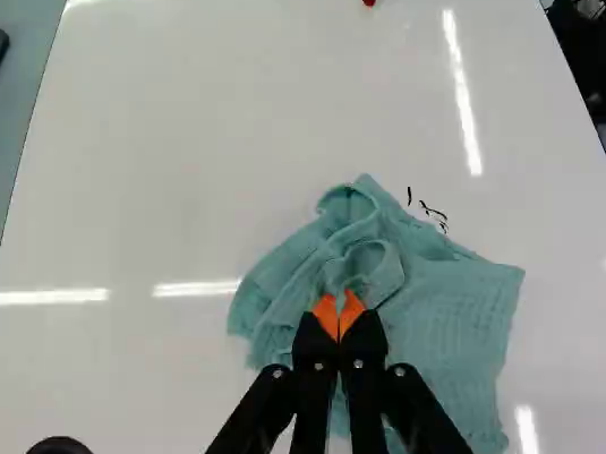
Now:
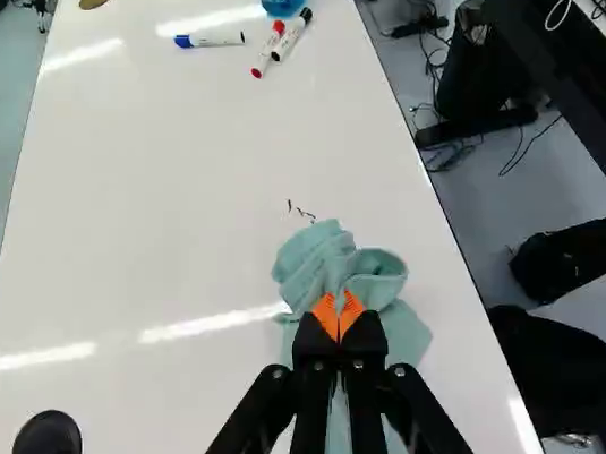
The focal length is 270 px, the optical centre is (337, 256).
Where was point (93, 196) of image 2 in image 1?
[136, 145]
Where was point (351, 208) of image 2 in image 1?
[502, 212]
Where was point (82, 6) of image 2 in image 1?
out of view
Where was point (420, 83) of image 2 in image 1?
hidden
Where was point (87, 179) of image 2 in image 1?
[130, 120]
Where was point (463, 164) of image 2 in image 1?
hidden
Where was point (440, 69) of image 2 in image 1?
hidden
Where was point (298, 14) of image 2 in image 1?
out of view
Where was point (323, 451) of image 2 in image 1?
on the gripper
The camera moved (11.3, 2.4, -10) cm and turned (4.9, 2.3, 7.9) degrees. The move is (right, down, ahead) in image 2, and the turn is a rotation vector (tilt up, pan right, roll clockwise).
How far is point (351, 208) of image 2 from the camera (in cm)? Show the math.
Same point in image 1: (502, 212)
Lens distortion: small
Corrected for the turn = (502, 212) rotated by (-4.9, -2.3, -7.9) degrees = (480, 215)
Shift in x = 480 - 351 = 129 px
Pixels from centre = 480 - 337 = 143 px
Depth = (focal length · move right - pixels from centre · move ahead) / shift = (270 · 11.3 - 143 · (-10)) / 129 = (3051 - (-1430)) / 129 = 4481 / 129 = 34.7 cm
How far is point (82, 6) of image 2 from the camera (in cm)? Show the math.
Same point in image 1: out of view, so can't triangulate
Estimated depth ≈ 52.6 cm
